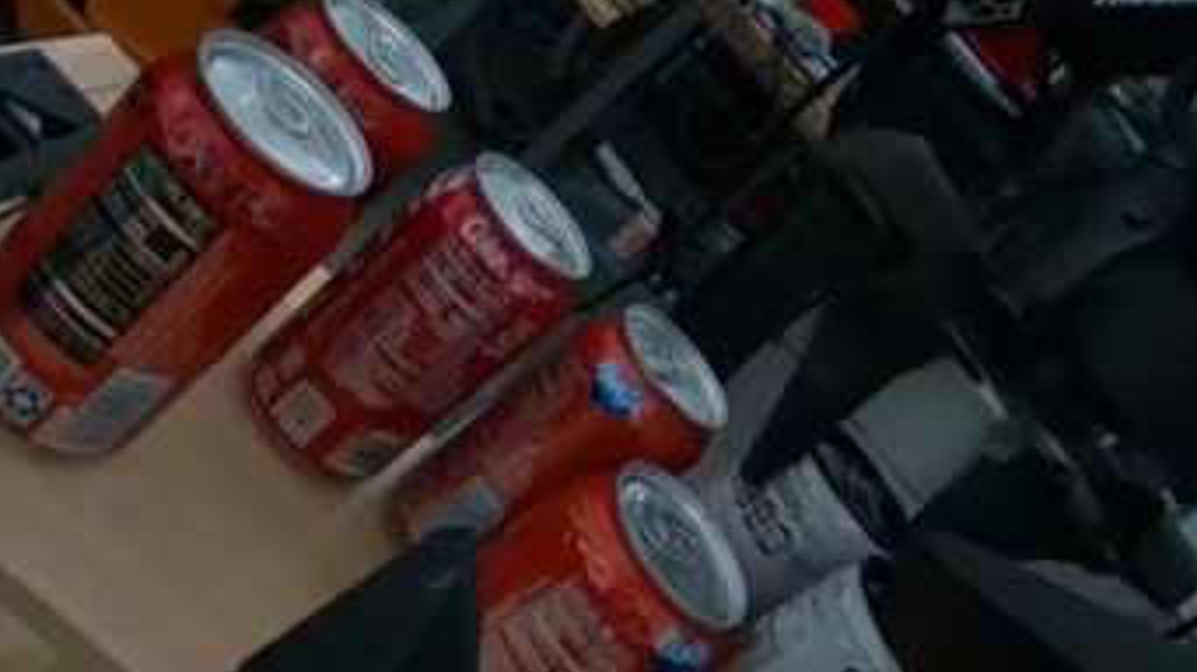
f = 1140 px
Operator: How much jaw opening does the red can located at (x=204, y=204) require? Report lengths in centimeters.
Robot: 5.9
